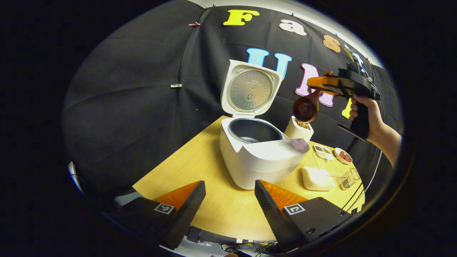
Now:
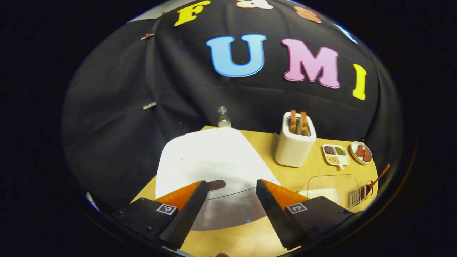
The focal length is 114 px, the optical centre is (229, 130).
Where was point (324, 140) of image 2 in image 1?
[314, 142]
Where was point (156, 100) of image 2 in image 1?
[182, 83]
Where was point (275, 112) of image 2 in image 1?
[282, 115]
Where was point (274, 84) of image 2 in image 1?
[286, 95]
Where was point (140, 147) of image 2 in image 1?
[152, 122]
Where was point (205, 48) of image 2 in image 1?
[244, 54]
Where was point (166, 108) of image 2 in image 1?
[189, 92]
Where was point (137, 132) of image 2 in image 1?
[156, 107]
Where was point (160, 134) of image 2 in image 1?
[176, 114]
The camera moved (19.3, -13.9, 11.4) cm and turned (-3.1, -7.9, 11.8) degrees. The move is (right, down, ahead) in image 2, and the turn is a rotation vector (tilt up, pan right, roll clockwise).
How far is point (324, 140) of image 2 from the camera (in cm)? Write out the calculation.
Same point in image 1: (314, 142)
Lens distortion: too large to triangulate
Depth by eye: about 48.1 cm
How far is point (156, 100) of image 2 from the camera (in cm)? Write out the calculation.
Same point in image 1: (182, 83)
Lens distortion: too large to triangulate
Depth by eye: about 68.3 cm
